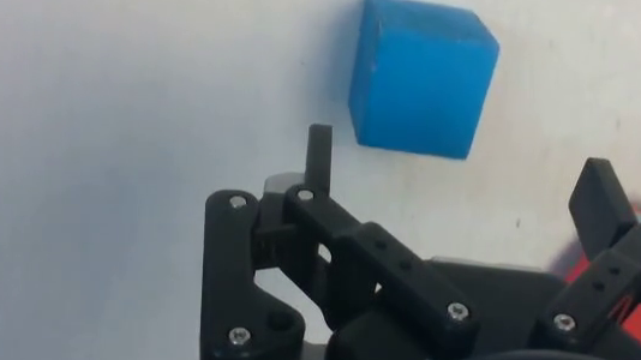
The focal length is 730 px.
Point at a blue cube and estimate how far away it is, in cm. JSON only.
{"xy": [425, 61], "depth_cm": 28.5}
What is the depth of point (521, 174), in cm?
37.5
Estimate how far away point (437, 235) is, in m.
0.391
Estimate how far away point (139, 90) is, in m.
0.334
